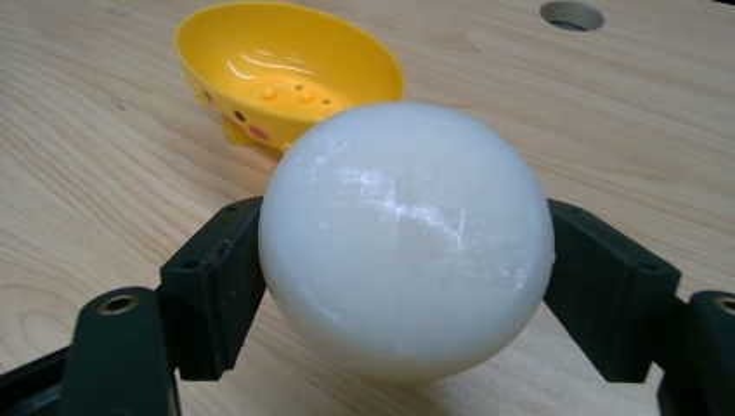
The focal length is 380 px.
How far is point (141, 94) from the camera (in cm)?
24.6
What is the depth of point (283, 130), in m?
0.155
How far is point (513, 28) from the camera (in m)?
0.290
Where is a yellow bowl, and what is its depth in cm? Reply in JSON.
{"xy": [285, 65], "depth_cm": 20.8}
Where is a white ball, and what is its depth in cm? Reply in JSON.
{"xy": [406, 231], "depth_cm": 7.2}
